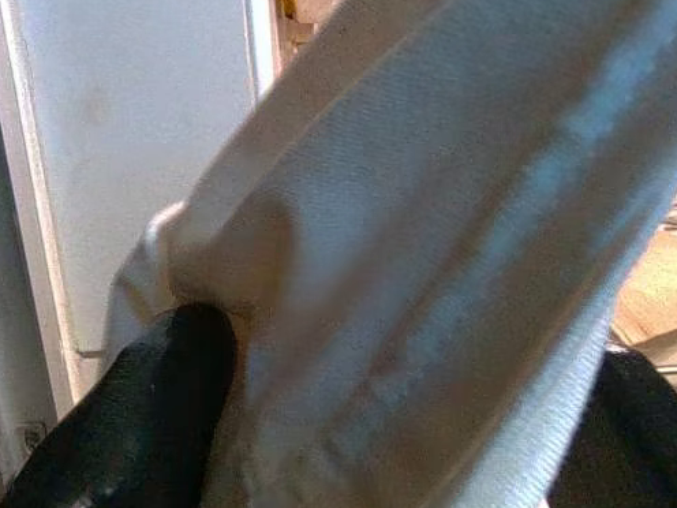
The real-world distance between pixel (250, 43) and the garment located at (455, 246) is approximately 0.31 metres.
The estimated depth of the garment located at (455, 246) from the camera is 0.07 metres.
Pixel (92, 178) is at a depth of 0.34 metres.
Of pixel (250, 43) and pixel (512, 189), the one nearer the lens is pixel (512, 189).
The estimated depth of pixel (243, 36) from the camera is 0.34 metres.
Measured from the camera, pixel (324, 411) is 0.07 metres away.
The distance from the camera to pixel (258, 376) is 0.08 metres.
